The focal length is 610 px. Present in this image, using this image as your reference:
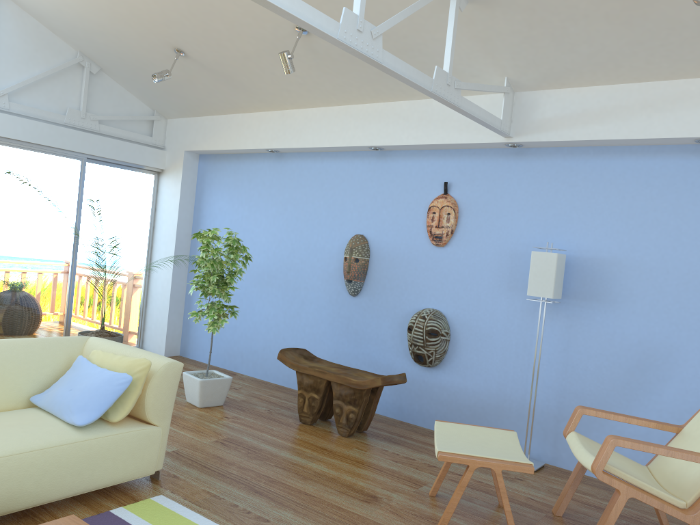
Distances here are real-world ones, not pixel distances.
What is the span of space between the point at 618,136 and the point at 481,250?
1238 millimetres

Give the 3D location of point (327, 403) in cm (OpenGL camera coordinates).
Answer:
(-17, -108, -465)

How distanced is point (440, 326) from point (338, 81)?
210cm

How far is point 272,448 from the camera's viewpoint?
3921 millimetres

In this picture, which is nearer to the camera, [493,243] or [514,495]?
[514,495]

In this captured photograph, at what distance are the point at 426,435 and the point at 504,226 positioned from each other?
1.67m

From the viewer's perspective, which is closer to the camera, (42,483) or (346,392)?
(42,483)

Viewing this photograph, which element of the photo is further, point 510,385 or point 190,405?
point 190,405

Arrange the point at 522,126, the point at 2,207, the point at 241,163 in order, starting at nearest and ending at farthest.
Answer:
the point at 522,126 → the point at 2,207 → the point at 241,163

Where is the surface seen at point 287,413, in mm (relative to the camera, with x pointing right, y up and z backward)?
(-492, -1191, -4767)

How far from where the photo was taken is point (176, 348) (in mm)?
6575

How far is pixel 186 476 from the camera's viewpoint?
3325 mm

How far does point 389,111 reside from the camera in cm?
488

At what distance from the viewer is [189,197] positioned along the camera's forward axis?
653 cm

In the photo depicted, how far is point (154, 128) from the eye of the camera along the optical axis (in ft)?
21.3

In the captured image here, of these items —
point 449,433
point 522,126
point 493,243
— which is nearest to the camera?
point 449,433

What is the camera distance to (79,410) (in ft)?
9.54

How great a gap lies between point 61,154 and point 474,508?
4801 mm

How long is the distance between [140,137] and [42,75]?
1115 mm

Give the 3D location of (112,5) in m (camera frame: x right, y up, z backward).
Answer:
(-1.91, 2.06, -4.86)

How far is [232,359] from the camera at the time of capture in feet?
20.0

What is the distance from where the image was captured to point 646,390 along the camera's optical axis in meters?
3.85

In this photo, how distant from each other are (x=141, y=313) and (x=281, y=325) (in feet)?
6.19
